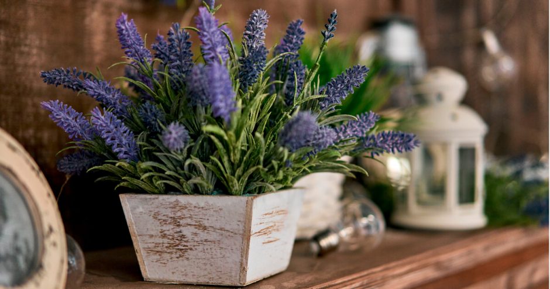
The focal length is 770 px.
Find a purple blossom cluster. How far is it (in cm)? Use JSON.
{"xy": [291, 62], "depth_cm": 75.8}
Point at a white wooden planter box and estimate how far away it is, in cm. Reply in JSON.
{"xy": [213, 236], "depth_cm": 71.9}
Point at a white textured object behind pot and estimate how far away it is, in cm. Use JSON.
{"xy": [319, 202], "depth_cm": 95.2}
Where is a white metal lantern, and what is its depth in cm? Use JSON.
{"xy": [445, 158], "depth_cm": 104.5}
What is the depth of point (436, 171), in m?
1.06
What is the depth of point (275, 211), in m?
0.74
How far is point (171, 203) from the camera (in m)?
0.72
